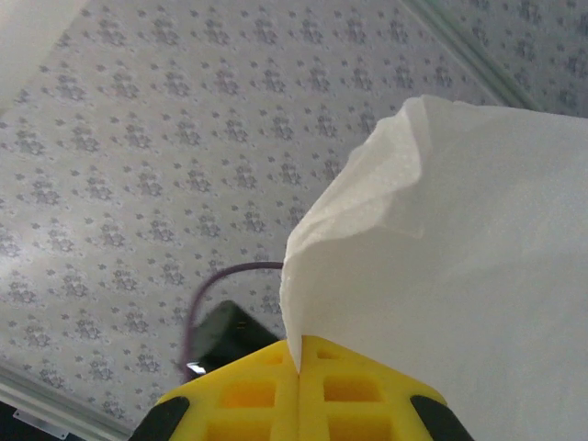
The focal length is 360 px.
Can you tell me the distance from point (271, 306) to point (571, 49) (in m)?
0.693

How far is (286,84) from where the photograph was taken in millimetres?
671

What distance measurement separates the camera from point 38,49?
0.578 m

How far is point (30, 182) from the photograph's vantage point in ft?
2.009

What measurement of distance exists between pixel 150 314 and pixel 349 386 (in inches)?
27.36

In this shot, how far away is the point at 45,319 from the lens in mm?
650

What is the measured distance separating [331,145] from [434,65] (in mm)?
266

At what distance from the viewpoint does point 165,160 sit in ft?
2.133

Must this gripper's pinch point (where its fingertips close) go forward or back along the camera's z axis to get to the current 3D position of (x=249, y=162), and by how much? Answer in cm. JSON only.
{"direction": "forward", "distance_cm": 58.6}

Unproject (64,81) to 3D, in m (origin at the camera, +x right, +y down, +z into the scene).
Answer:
(-0.389, -0.236, 0.599)

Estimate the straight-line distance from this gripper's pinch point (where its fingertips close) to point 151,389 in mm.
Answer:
741

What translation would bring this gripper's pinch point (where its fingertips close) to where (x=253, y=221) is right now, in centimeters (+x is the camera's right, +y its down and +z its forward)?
(-8.3, -3.4, 60.4)

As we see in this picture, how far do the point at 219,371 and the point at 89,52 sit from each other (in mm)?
697

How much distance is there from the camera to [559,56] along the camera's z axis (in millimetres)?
606

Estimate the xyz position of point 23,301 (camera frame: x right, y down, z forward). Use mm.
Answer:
(-489, 146, 639)

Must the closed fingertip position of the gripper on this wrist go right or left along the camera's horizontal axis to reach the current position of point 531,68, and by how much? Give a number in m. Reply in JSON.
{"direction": "right", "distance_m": 0.443}

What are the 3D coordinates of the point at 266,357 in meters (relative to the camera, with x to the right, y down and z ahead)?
(-0.006, 0.030, 0.080)

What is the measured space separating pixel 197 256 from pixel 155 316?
0.141 m

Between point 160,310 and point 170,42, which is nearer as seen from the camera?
point 170,42

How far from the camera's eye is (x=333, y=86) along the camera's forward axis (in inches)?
27.06

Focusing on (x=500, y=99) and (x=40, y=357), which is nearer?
(x=40, y=357)

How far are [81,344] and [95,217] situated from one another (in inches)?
9.68

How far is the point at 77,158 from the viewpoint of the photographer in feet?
2.038

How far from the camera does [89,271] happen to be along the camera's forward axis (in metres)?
0.653
